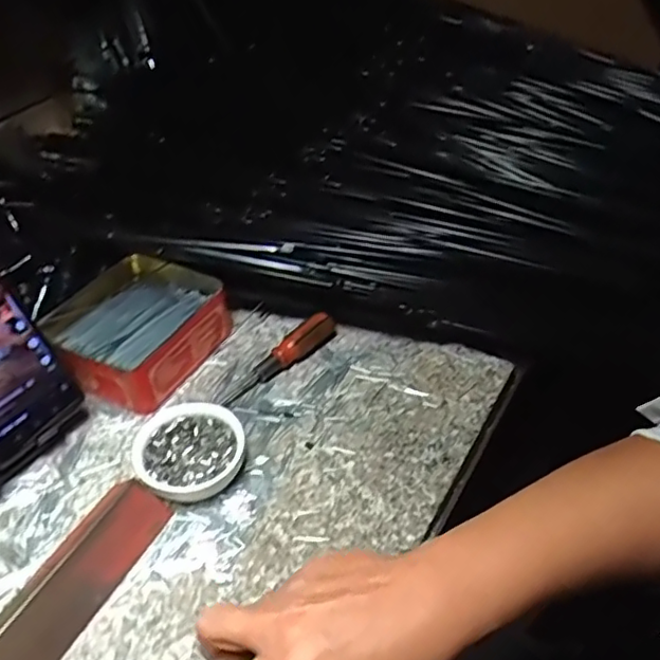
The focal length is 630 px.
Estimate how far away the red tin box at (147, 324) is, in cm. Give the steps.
Opposite edges: (83, 389), (222, 283)
Physical span across the view: about 14.2 cm
Span in pixels = sqrt((222 - 83)^2 + (389 - 283)^2) = 175 px
Depth = focal length * physical span / span in pixels = 630 * 14.2 / 175 = 51.1 cm
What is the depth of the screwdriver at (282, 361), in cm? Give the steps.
Opposite edges: (221, 405), (331, 317)
Physical span across the view: about 11.6 cm
Span in pixels = sqrt((331 - 221)^2 + (405 - 317)^2) = 141 px
Depth = focal length * physical span / span in pixels = 630 * 11.6 / 141 = 51.8 cm
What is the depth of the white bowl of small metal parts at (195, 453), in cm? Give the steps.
Opposite edges: (131, 452), (245, 452)
Physical span across the view: about 8.0 cm
Span in pixels = 245 - 131 = 114 px
Depth = focal length * physical span / span in pixels = 630 * 8.0 / 114 = 44.2 cm
